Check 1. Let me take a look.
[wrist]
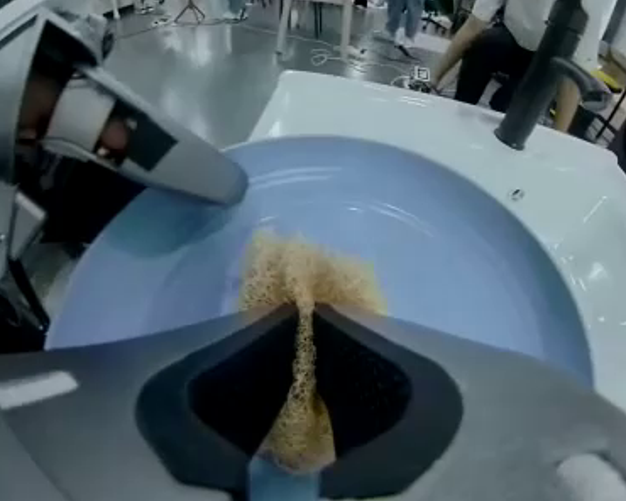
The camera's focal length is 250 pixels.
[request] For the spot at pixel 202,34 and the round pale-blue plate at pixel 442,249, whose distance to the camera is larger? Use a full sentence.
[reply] Between the spot at pixel 202,34 and the round pale-blue plate at pixel 442,249, the one lying at greater depth is the spot at pixel 202,34.
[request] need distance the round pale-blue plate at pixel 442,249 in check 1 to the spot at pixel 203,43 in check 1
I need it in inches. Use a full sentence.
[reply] The vector from the round pale-blue plate at pixel 442,249 in check 1 to the spot at pixel 203,43 in check 1 has a length of 94.3 inches.
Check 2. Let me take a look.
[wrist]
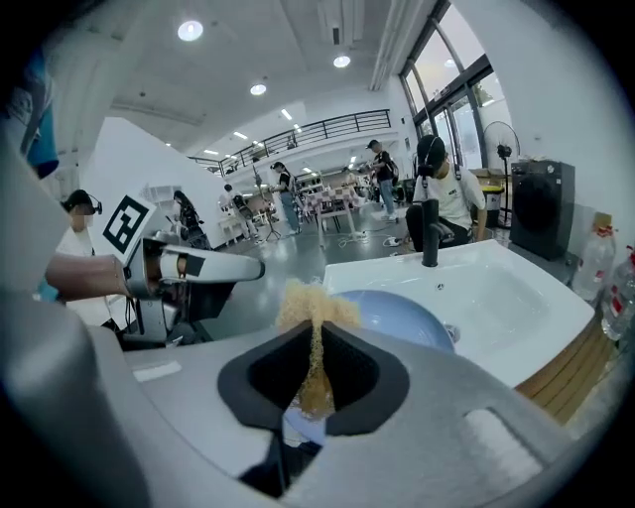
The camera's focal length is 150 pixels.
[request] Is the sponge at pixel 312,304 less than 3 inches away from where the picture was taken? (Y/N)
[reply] N
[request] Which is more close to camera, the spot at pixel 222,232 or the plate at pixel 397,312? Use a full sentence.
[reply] The nearer to the camera, of the spot at pixel 222,232 and the plate at pixel 397,312, is the plate at pixel 397,312.
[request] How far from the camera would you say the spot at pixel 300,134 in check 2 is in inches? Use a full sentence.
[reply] The estimated depth of the spot at pixel 300,134 in check 2 from the camera is 179.6 inches.
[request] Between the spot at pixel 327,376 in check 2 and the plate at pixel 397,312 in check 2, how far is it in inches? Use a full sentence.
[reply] The 3D distance between the plate at pixel 397,312 in check 2 and the spot at pixel 327,376 in check 2 comes to 7.1 inches.
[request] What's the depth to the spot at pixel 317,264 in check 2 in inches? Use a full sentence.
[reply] The z-distance from the camera to the spot at pixel 317,264 in check 2 is 68.2 inches.
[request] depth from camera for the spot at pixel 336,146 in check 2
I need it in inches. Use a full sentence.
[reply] In camera coordinates, the spot at pixel 336,146 in check 2 has a depth of 178.8 inches.
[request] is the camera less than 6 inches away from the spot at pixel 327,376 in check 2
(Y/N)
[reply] Y
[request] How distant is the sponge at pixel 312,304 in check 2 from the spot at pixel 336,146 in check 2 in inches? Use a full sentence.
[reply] The Euclidean distance from the spot at pixel 336,146 in check 2 to the sponge at pixel 312,304 in check 2 measures 224.4 inches.
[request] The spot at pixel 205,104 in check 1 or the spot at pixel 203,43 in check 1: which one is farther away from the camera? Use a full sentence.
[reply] Given the spot at pixel 205,104 in check 1 and the spot at pixel 203,43 in check 1, the farther one from the lens is the spot at pixel 203,43 in check 1.
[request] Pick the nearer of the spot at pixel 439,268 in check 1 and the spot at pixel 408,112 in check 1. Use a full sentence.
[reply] Between the spot at pixel 439,268 in check 1 and the spot at pixel 408,112 in check 1, the one that comes first in depth is the spot at pixel 439,268 in check 1.
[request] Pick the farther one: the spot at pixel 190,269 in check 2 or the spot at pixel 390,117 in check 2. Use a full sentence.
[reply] Between the spot at pixel 190,269 in check 2 and the spot at pixel 390,117 in check 2, the greater distance from the camera belongs to the spot at pixel 390,117 in check 2.
